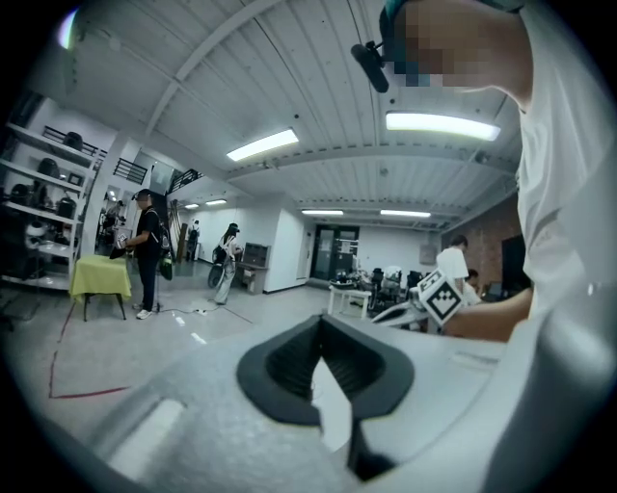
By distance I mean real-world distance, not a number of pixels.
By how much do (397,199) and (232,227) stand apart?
12.992 feet

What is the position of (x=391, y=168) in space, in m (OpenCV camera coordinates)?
(1.463, -1.412, 2.336)

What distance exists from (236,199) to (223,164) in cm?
195.8

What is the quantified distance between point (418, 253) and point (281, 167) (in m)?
5.05

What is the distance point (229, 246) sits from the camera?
251.7 centimetres

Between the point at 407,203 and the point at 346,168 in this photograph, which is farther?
the point at 407,203

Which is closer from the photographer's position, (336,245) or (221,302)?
(221,302)

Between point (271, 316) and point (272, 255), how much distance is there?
1727 millimetres

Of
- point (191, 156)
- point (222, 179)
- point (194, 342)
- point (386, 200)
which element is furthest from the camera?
point (386, 200)

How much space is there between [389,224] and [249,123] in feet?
15.77

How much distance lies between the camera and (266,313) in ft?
8.18

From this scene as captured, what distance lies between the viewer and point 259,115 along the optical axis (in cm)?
153.9

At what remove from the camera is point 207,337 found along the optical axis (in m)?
1.35

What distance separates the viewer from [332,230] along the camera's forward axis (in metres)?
5.31

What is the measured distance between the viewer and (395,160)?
6.843ft

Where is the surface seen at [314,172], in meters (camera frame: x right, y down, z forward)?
(0.032, -1.541, 2.924)

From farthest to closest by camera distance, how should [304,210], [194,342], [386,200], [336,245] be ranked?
1. [336,245]
2. [304,210]
3. [386,200]
4. [194,342]

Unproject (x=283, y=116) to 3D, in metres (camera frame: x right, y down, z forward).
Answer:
(-0.400, -1.742, 1.581)

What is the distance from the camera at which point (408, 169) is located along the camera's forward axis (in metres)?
2.23

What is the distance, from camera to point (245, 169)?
9.552ft

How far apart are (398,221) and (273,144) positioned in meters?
4.58

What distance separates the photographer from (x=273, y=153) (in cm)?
239.5

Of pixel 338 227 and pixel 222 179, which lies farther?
pixel 338 227
